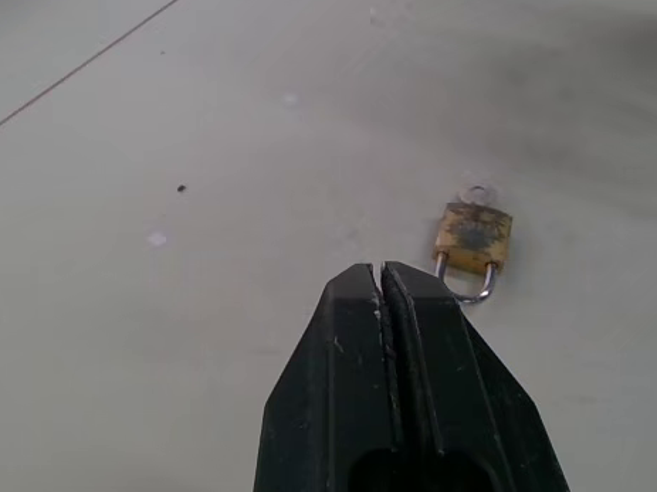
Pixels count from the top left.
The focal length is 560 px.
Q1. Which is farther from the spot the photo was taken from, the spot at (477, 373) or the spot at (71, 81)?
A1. The spot at (71, 81), by depth.

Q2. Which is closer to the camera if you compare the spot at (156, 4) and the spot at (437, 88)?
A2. The spot at (437, 88) is nearer the lens.

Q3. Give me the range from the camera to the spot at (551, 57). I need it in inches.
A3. About 10.7 inches from the camera.

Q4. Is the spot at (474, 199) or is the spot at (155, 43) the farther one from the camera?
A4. My answer is the spot at (155, 43).

